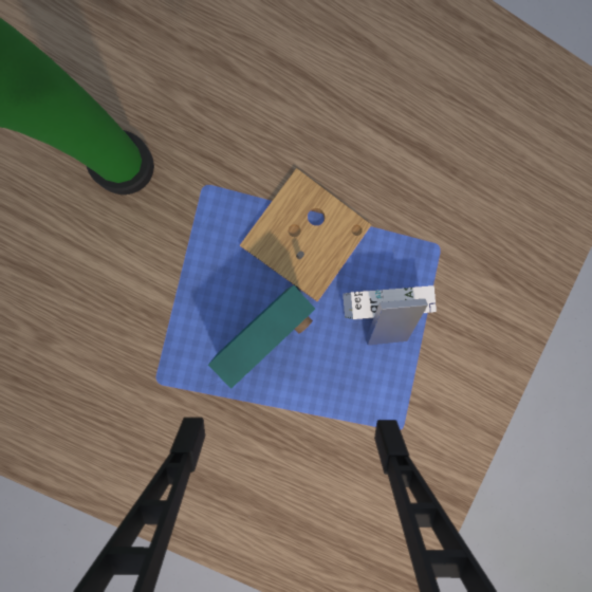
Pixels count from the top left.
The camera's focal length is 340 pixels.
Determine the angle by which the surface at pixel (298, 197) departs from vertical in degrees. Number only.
90
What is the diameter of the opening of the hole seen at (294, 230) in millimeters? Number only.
20
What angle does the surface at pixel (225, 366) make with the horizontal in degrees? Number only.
0
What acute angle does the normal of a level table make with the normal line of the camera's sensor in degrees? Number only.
7
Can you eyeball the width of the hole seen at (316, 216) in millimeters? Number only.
28
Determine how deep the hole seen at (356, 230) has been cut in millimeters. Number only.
7
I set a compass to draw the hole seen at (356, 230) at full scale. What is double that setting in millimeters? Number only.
17
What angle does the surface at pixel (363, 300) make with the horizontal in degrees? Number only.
0
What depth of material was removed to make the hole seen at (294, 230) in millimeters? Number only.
8
